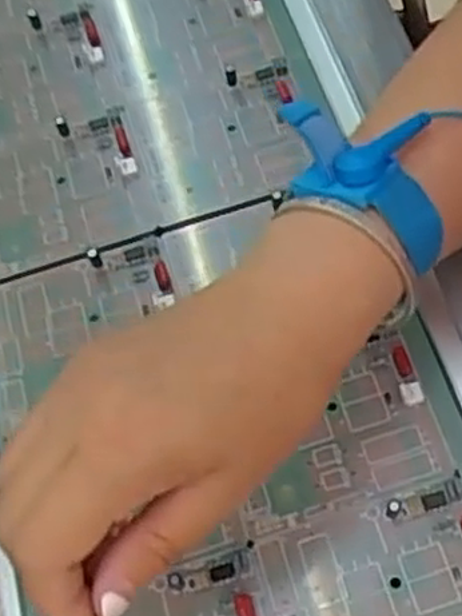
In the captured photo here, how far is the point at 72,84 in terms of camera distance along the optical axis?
465 mm

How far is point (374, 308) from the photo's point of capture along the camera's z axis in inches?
11.51

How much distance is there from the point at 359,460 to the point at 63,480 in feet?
0.458

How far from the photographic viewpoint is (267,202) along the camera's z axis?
1.360 feet

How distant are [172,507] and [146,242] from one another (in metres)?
0.173

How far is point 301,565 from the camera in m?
0.340

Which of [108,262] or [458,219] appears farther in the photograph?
[108,262]

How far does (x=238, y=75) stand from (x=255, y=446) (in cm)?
24.1

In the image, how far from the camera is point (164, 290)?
0.398 m

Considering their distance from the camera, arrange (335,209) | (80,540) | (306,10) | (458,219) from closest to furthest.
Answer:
(80,540)
(335,209)
(458,219)
(306,10)

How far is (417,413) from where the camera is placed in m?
0.359

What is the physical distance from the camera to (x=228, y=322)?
10.74 inches

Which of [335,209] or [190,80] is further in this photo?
[190,80]

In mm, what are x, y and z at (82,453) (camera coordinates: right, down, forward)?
(-41, 40, 255)

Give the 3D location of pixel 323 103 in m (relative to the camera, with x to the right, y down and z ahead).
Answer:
(0.045, -0.100, 0.442)

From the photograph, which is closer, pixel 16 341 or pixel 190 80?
pixel 16 341

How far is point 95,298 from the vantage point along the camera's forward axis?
40.7 cm

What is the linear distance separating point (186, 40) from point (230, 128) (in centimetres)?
6.1

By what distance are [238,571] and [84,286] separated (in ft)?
0.475

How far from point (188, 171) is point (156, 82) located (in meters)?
0.059

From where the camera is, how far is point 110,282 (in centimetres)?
41.0

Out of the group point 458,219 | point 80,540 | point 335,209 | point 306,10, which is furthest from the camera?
point 306,10

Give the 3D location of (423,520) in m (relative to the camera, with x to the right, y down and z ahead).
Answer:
(0.073, 0.080, 0.340)
